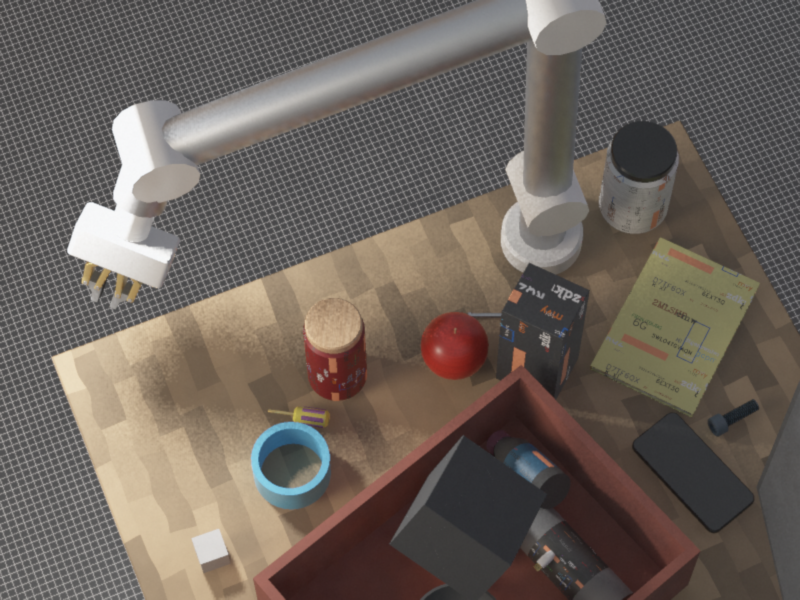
- How far is the jar @ (335, 349) from where the picture was taken (centimetres)? Tell me briefly.
- The jar @ (335, 349) has a depth from the camera of 246 centimetres.
- How far is the book @ (675, 327) from where the picture was taken (centimetres)? Tell me briefly.
- The book @ (675, 327) has a depth from the camera of 262 centimetres.
- How far is the phone @ (693, 472) from where the picture was taken (centimetres)? Tell me briefly.
- The phone @ (693, 472) has a depth from the camera of 254 centimetres.
- How far is the surface at (55, 286) from where the picture was taken (centimetres)? Tell me briefly.
- The surface at (55, 286) has a depth from the camera of 363 centimetres.
- How far is the bolt @ (731, 417) from where the picture was taken (centimetres)? Tell me briefly.
- The bolt @ (731, 417) has a depth from the camera of 256 centimetres.
